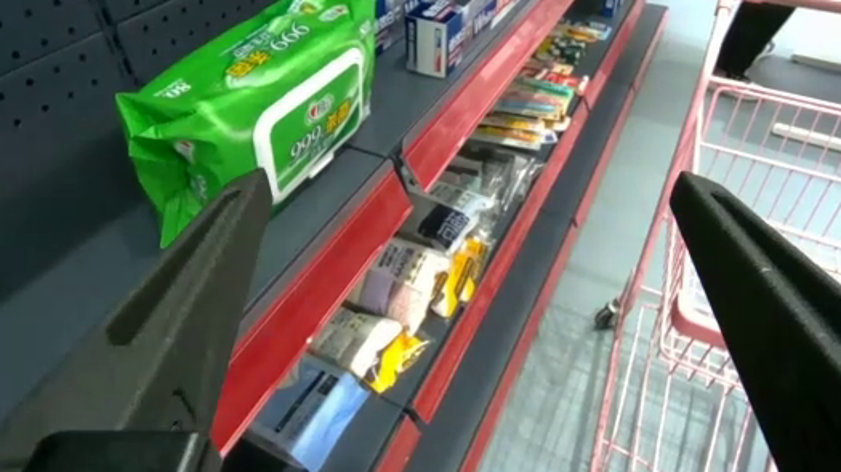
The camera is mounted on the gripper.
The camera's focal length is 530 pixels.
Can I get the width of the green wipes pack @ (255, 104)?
~0.110 m

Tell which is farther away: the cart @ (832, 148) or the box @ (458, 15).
the cart

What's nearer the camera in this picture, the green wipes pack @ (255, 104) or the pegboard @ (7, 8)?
the green wipes pack

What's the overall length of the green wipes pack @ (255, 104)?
~0.188 m

